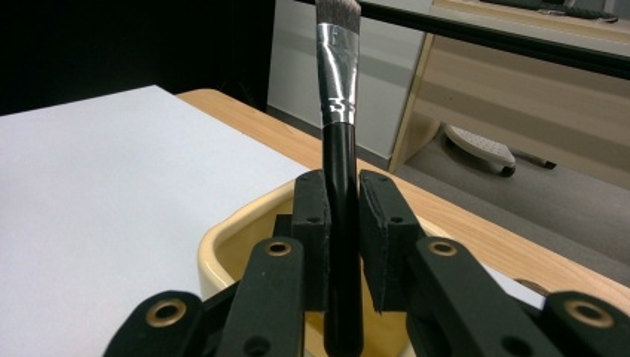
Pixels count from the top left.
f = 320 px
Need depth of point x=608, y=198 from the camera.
Maybe 1.595 meters.
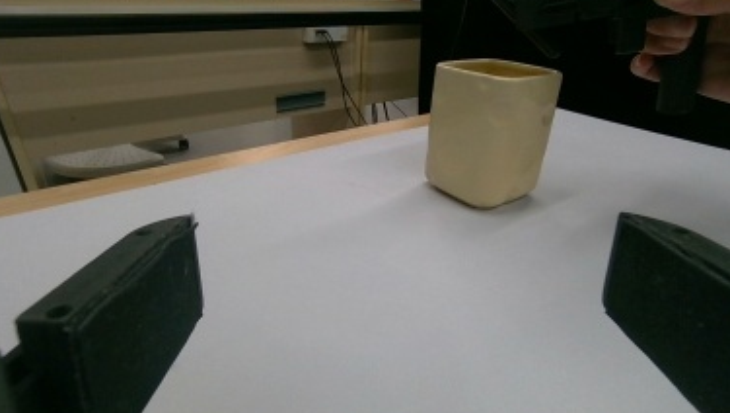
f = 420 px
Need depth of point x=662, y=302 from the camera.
Maybe 0.077 meters.
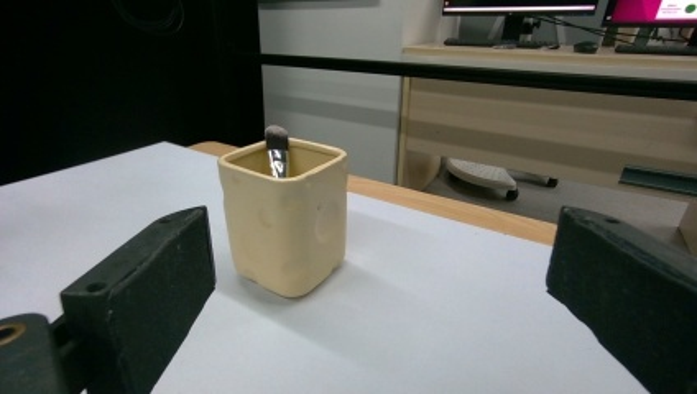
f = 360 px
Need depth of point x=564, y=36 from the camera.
Maybe 1.730 meters.
